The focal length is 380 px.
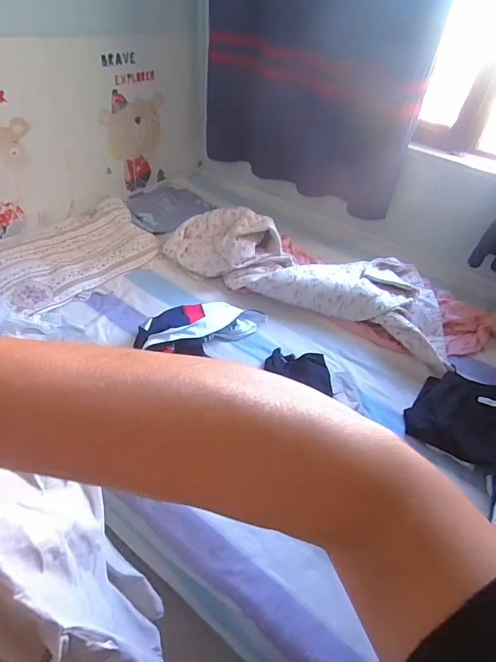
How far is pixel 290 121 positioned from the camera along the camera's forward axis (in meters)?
1.739

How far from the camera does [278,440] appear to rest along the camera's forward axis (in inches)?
6.08

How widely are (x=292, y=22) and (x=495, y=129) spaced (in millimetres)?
889

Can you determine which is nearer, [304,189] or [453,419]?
[453,419]

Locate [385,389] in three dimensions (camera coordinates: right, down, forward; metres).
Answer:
(0.432, 0.180, 1.212)

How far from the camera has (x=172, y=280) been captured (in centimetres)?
155.3

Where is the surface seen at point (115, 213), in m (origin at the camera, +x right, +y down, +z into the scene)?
(-0.581, -0.518, 1.642)

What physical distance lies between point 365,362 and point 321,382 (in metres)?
0.206

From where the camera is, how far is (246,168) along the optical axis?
2.001m

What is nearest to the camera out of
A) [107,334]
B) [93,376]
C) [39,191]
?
[93,376]

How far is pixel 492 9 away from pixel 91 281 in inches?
66.76

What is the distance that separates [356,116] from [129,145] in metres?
1.023

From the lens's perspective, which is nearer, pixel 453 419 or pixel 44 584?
pixel 44 584

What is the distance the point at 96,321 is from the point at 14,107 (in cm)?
80.7

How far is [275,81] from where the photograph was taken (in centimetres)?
167.2

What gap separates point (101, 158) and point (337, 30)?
1086 millimetres

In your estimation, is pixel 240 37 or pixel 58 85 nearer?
pixel 58 85

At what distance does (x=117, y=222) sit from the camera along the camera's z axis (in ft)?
5.344

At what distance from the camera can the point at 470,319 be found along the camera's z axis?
1309 mm

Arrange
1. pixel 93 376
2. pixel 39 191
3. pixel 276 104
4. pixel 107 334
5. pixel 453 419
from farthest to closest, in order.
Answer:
pixel 276 104 > pixel 39 191 > pixel 107 334 > pixel 453 419 > pixel 93 376

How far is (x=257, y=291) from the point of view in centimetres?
142.4

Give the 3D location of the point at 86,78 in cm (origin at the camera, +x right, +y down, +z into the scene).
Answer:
(-62.7, -98.3, 143.0)

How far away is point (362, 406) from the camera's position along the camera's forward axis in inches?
44.65
